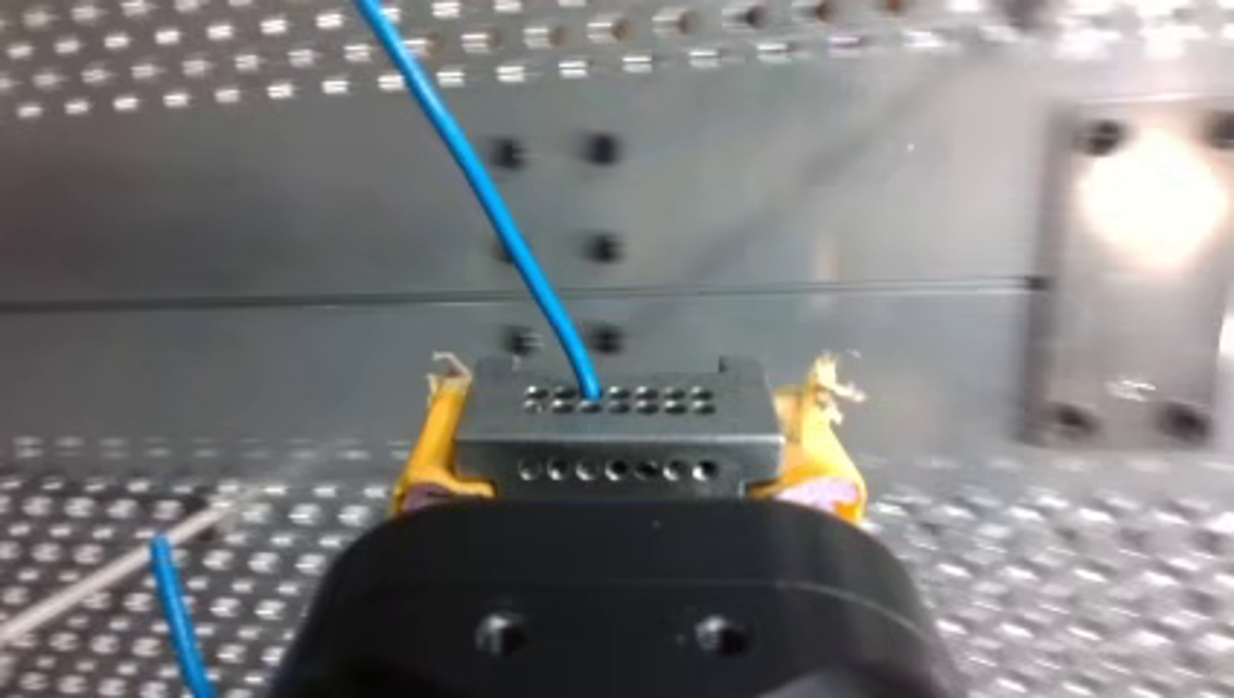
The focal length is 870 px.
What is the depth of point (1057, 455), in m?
0.265
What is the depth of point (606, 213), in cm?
27.6
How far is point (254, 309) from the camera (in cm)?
31.0
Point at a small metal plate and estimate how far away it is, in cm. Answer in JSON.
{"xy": [1142, 245], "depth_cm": 24.3}
